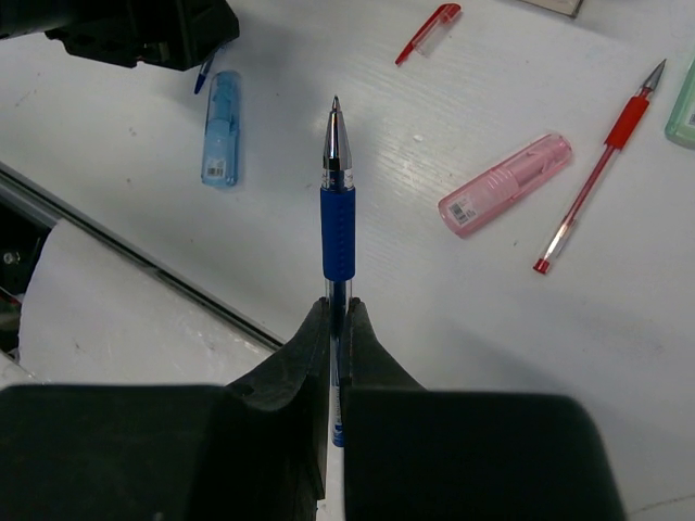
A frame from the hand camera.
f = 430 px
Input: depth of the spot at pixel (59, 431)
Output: I'd say 3.2 cm.
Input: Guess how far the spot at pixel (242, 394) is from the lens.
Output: Approximately 7.0 cm.
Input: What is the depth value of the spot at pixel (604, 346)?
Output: Somewhere near 25.3 cm.
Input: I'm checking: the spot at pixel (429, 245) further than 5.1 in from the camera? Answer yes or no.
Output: Yes
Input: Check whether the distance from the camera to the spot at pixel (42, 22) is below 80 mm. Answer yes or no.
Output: No
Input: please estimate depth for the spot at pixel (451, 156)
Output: It's 27.6 cm away.
